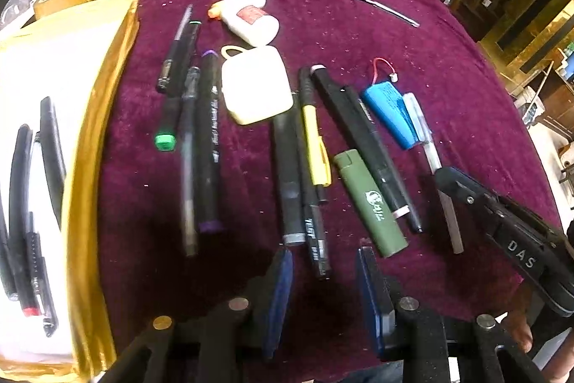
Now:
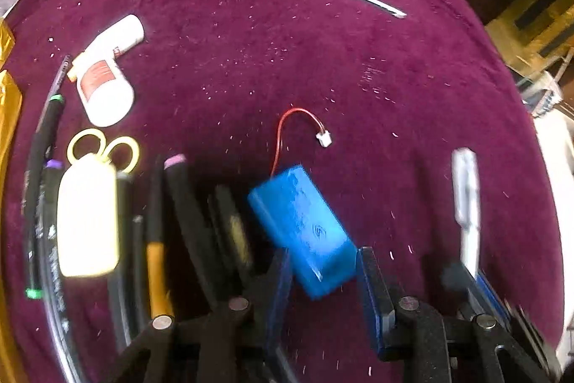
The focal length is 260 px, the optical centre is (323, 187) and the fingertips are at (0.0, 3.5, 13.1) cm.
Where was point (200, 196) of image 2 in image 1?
[338, 86]
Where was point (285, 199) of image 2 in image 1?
[386, 94]
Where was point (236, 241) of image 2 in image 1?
[364, 110]
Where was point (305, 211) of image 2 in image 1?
[397, 101]
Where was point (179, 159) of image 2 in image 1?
[322, 67]
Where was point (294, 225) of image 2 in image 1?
[392, 107]
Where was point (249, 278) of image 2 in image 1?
[375, 128]
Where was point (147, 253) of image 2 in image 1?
[304, 110]
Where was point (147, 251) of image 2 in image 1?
[303, 109]
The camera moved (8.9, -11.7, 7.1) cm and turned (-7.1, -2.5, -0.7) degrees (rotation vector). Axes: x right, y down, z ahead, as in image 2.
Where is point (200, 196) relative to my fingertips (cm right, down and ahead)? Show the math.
Same point in image 1: (338, 86)
Lens distortion: small
Without the rotation = (338, 86) rotated by (7.1, 2.5, 0.7) degrees = (352, 47)
Parallax in x = 352 - 200 = 152 px
Pixels from centre = 352 - 323 = 29 px
Depth = (focal length * move right - pixels from centre * move ahead) / parallax = (260 * 8.9 - 29 * 7.1) / 152 = (2314 - 205.9) / 152 = 2108.1 / 152 = 13.9 cm
Right of the camera ~ -7.2 cm
Down from the camera ~ 0.5 cm
Offset = (right, down, depth) - fingertips = (-7.2, 0.5, 13.9) - (0.0, 3.5, 13.1) = (-7.2, -3.0, 0.8) cm
Would the fingertips close on that exact spot? no
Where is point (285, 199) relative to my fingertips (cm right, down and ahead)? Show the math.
Same point in image 1: (386, 94)
Lens distortion: too large to triangulate
Estimated depth ~ 13.5 cm
Right of the camera = (x - centre x) * depth / focal length = (285 - 323) * 13.5 / 260 = -2.0 cm
Down from the camera = (y - centre y) * depth / focal length = (199 - 187) * 13.5 / 260 = 0.6 cm
Offset = (right, down, depth) - fingertips = (-2.0, 0.6, 13.5) - (0.0, 3.5, 13.1) = (-2.0, -2.9, 0.4) cm
Would the fingertips close on that exact spot? no
